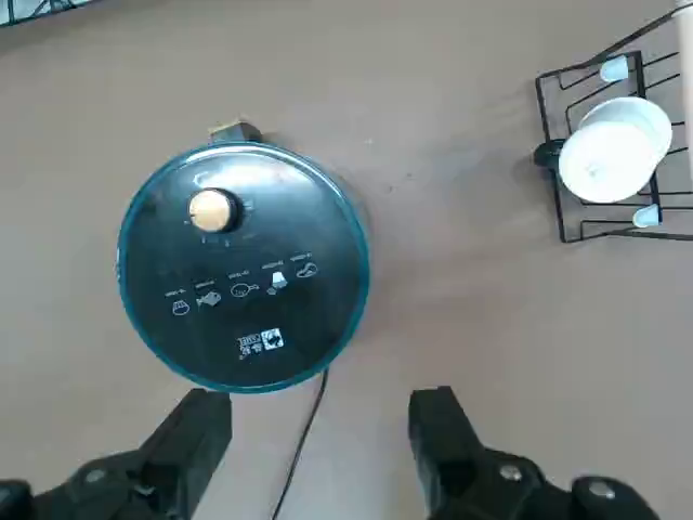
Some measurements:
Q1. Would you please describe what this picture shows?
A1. Seen from above, a round, dark-lidded appliance with a teal rim and a cable sits on a plain beige surface, with a white cup on a black wire rack to the right and two black gripper fingers at the bottom.

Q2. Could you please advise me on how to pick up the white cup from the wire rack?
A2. Grip it gently by its sides and lift it straight up so that it clears the wires of the rack.

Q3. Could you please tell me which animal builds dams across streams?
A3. The beaver

Q4. Based on this photo, what's the distance between the white cup at pixel column 619, row 150 and the point at pixel column 213, row 210? Reply in plain English.
A4. About 0.396 meters apart.

